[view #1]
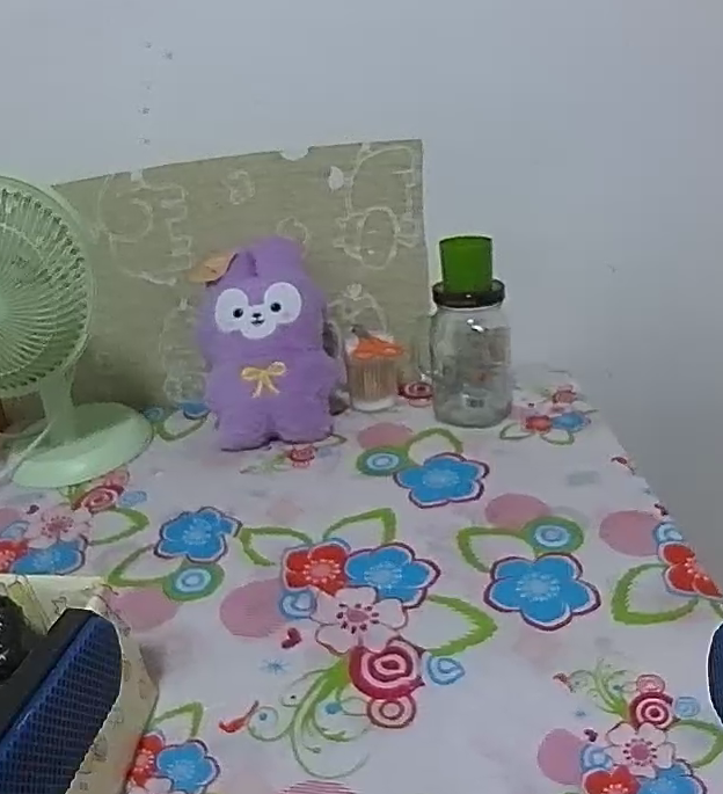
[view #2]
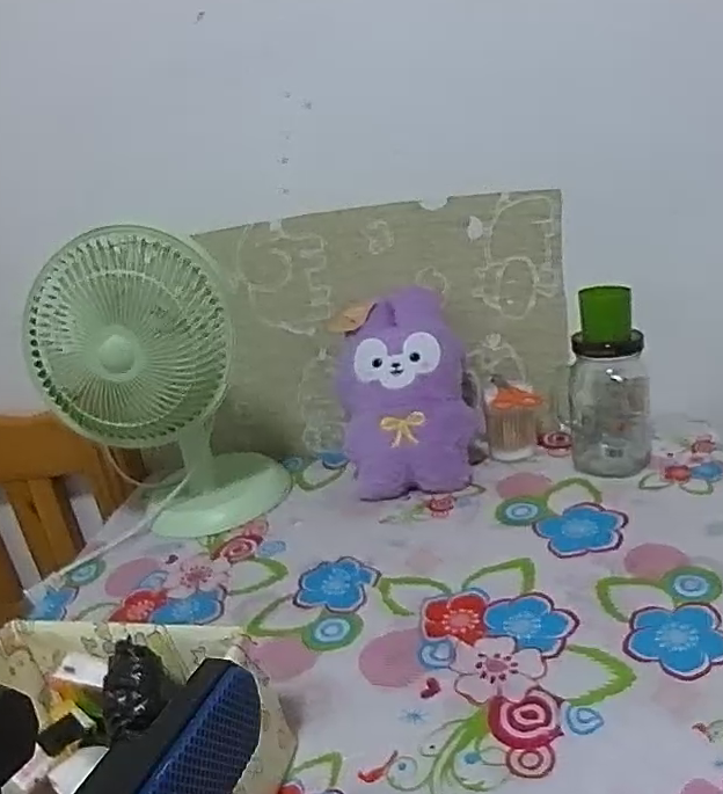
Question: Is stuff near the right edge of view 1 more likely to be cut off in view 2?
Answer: Yes

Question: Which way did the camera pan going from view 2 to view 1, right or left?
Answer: Right

